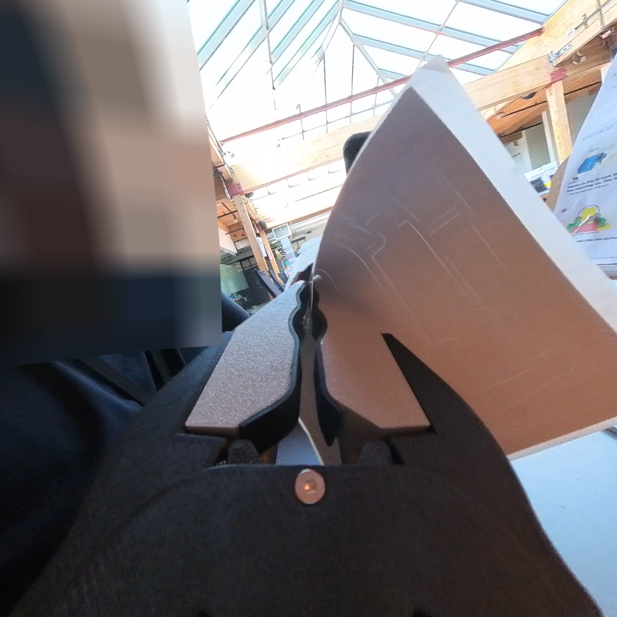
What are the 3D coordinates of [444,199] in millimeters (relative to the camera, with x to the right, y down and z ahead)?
(41, -33, 78)

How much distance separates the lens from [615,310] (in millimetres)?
67

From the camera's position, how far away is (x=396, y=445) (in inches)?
2.40

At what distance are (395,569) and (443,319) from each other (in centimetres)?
7.3

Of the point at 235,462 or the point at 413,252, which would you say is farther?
the point at 413,252

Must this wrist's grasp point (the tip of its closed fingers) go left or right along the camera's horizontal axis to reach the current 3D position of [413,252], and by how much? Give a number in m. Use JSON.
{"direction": "right", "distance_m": 0.037}

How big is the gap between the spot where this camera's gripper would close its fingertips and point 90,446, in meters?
0.229

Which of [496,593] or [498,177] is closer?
[496,593]

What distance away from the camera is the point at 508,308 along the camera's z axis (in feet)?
0.259

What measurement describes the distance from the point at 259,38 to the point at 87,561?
21.986 feet

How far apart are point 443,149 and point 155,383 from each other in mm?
355

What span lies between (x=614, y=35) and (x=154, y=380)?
903.9 centimetres

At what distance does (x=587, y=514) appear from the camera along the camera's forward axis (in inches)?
7.14

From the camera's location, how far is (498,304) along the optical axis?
0.263 feet

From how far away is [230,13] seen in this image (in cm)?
382.8

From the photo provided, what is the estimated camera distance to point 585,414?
0.081 meters

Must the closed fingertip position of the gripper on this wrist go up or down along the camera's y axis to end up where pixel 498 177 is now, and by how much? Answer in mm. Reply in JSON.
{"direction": "up", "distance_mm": 21}

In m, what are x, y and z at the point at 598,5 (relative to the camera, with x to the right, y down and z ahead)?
(4.760, -4.982, 4.253)

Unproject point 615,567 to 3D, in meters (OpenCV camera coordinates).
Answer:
(0.182, 0.154, 0.154)

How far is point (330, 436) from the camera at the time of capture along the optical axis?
0.078m

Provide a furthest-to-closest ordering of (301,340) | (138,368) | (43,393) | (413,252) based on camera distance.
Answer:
(138,368) → (43,393) → (301,340) → (413,252)

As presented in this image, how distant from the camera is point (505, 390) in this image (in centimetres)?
9.1

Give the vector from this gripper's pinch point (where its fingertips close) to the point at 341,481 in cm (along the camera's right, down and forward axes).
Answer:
(0.7, 4.8, -10.2)

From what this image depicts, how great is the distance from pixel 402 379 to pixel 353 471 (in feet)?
0.111

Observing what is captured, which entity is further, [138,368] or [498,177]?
[138,368]

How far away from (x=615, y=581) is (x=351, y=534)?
9.10 inches

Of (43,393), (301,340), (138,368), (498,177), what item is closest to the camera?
(498,177)
